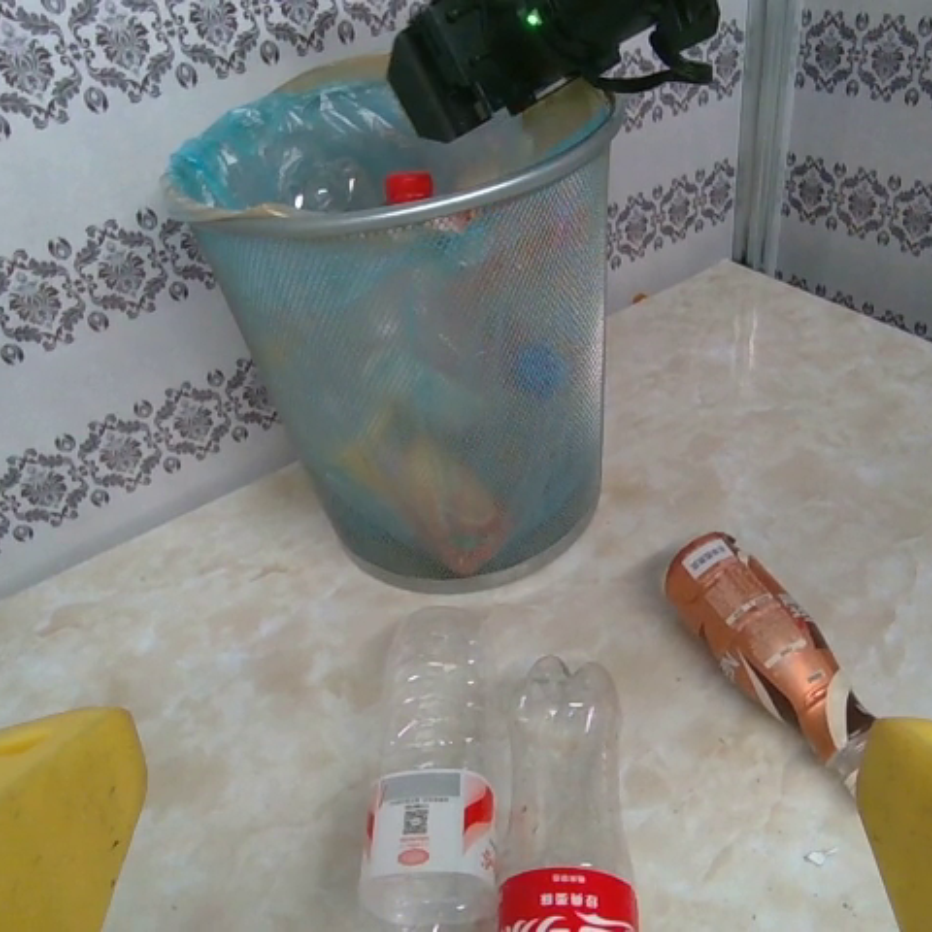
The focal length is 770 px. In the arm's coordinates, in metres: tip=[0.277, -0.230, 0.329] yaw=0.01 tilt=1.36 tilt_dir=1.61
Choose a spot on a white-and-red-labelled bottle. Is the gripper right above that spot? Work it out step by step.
White-and-red-labelled bottle: at (565, 872)
Where the gripper would land: below the picture
Offset right in the picture ≈ 0.002 m
Offset up in the picture ≈ 0.097 m
Picture right, in the arm's axes = (cos(yaw), sin(yaw)) = (cos(0.01), sin(0.01)) = (1.000, 0.010)
Picture up, in the arm's axes = (-sin(yaw), cos(yaw)) = (-0.010, 1.000)
Move = offset right · picture right + offset up · picture up = 0.002 · (1.000, 0.010) + 0.097 · (-0.010, 1.000) = (0.001, 0.097) m
Goal = tip + move = (0.277, -0.230) + (0.001, 0.097) = (0.278, -0.133) m
Length of the move = √(0.001² + 0.097²) = 0.097 m
Lined up (within 0.02 m)? 0.097 ≥ 0.02, so no
